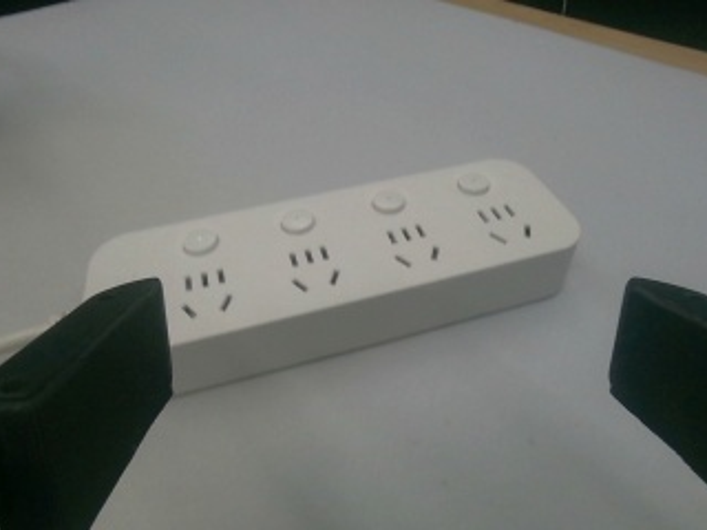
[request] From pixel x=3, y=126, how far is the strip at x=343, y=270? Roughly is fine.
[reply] 30 centimetres
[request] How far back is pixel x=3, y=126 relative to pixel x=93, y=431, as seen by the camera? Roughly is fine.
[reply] 27 centimetres
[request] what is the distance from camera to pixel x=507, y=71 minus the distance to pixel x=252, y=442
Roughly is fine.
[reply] 22 centimetres
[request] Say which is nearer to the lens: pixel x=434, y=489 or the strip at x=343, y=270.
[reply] pixel x=434, y=489
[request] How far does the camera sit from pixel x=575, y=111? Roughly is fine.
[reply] 35 centimetres
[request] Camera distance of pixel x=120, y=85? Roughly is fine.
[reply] 38 centimetres
